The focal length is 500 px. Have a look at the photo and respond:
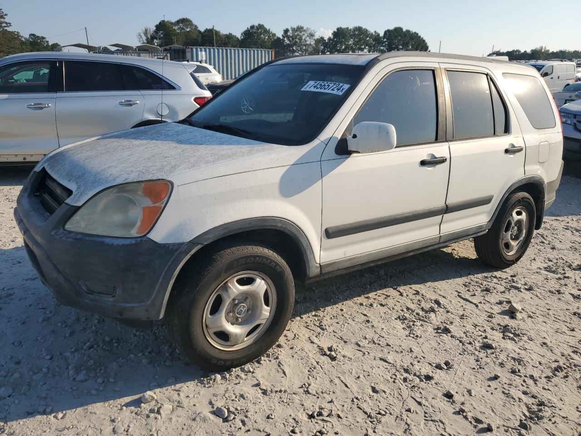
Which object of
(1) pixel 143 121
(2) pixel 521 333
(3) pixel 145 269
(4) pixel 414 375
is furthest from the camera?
(1) pixel 143 121

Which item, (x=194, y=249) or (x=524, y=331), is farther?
(x=524, y=331)

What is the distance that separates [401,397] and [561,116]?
8139mm

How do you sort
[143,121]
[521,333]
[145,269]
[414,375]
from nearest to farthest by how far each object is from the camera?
[145,269] → [414,375] → [521,333] → [143,121]

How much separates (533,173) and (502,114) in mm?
650

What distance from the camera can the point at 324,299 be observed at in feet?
12.7

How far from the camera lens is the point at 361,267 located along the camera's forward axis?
345 centimetres

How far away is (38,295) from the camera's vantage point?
11.9 feet

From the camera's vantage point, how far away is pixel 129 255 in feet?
7.98

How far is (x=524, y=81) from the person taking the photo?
4492mm

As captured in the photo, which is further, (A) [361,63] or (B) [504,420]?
(A) [361,63]

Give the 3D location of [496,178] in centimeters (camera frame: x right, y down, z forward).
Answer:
(169, -33, 408)

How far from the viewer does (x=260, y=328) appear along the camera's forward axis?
296cm

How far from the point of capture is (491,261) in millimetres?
4551

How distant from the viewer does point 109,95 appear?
6.98 m

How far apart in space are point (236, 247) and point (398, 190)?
129 cm

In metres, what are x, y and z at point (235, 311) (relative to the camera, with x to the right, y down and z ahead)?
(-0.31, 0.54, 2.85)

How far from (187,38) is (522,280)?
72366 mm

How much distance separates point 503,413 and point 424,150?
1.76 m

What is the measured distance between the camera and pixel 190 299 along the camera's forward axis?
8.53 ft

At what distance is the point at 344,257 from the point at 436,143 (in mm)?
1124

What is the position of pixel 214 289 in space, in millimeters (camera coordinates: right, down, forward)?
(-413, 386, 2684)

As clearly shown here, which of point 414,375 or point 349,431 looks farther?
point 414,375
